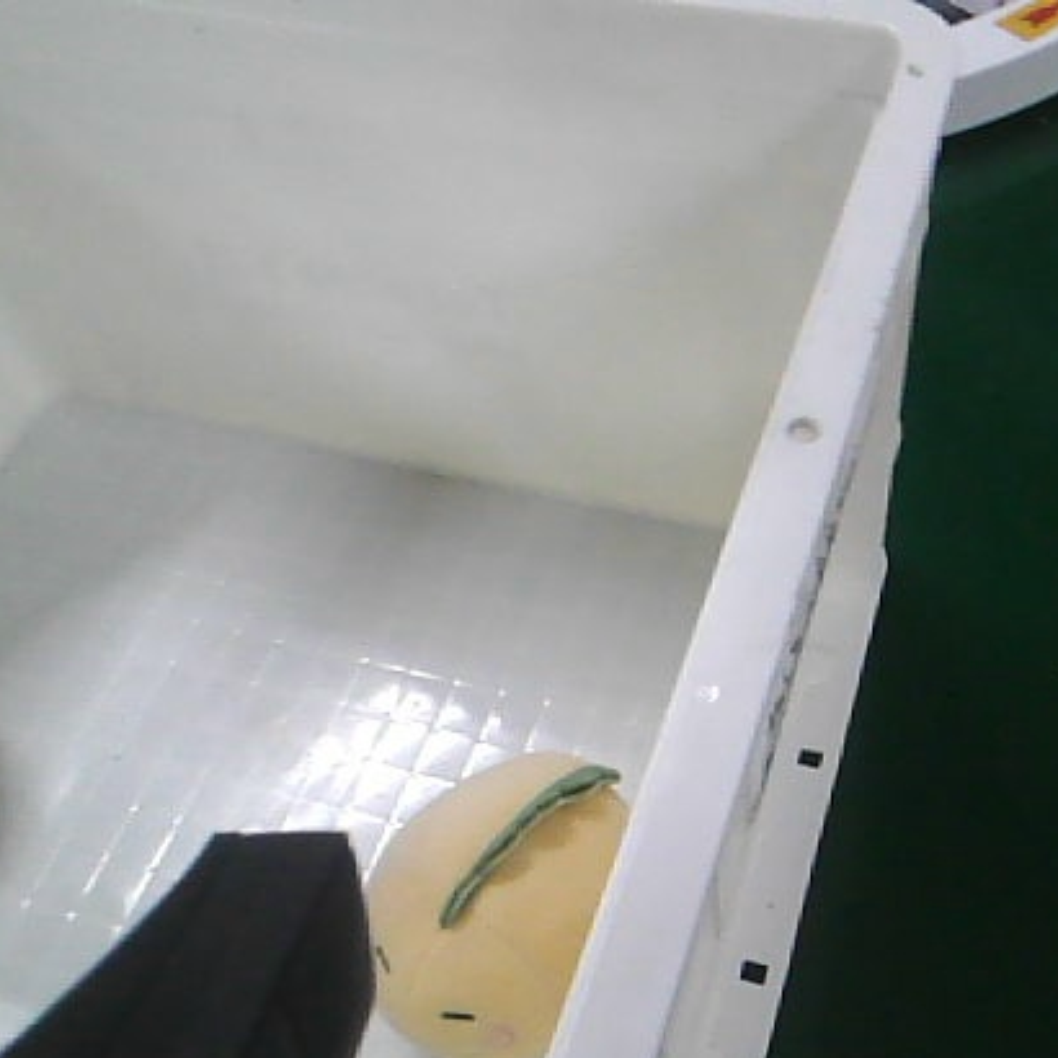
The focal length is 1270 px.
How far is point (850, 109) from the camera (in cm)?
30.6
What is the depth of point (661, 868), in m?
0.187
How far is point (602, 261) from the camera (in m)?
0.369
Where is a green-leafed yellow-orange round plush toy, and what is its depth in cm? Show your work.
Position in the image: (501, 904)
Edges: (427, 1049), (535, 754)
Size in the image = √((535 − 427)² + (1049 − 754)²) = 314 px
Real size ≈ 8.3 cm
Distance from the camera = focal length × real size ÷ size in the image = 1270 × 8.3 ÷ 314 = 33.6 cm
